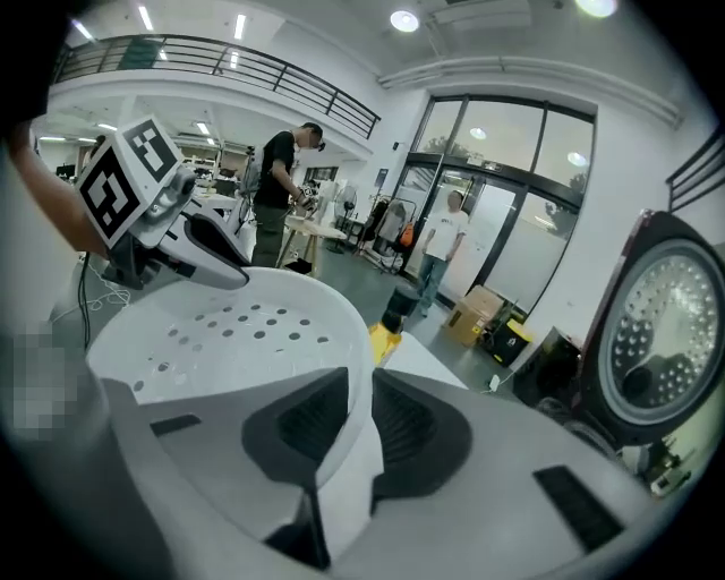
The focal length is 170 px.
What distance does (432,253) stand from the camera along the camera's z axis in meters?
2.366

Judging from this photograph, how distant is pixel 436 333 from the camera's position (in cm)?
208.0

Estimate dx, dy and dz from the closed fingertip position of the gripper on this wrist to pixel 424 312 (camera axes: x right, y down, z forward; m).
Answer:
(0.918, 0.322, 2.344)

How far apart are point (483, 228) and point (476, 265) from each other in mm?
664

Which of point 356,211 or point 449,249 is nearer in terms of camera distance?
point 449,249

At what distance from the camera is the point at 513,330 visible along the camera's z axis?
1756 millimetres

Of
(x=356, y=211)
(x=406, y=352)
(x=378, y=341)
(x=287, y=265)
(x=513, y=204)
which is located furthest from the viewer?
(x=356, y=211)

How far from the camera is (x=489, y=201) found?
92.94 inches

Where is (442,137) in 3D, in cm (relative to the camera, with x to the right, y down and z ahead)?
(169.5, -320.3, 276.3)

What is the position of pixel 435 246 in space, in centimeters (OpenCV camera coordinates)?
(104.7, -58.8, 232.7)

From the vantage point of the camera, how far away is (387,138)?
338.1 cm

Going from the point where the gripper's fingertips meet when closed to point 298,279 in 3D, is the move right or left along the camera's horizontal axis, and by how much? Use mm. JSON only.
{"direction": "left", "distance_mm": 70}

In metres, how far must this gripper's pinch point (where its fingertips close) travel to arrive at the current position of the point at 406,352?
0.364

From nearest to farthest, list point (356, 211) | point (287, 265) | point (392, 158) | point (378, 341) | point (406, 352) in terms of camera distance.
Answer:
point (378, 341), point (406, 352), point (287, 265), point (392, 158), point (356, 211)

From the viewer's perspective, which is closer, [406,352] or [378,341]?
[378,341]

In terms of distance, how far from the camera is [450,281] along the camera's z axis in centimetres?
300.1

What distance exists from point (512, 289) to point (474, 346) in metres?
1.146

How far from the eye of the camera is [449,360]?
165.6cm

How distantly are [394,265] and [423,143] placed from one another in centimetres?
297.4

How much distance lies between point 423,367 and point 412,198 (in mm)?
3822

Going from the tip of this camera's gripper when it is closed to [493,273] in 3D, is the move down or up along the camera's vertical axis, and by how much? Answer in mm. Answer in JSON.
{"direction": "up", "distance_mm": 275}

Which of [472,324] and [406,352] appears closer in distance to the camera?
[406,352]

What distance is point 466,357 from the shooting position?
178.6 cm

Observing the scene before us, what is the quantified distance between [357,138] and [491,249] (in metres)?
3.791

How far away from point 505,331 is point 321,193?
5.275m

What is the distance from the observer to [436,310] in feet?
8.963

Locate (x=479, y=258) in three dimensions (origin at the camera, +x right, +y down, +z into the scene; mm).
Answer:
(1997, -483, 2578)
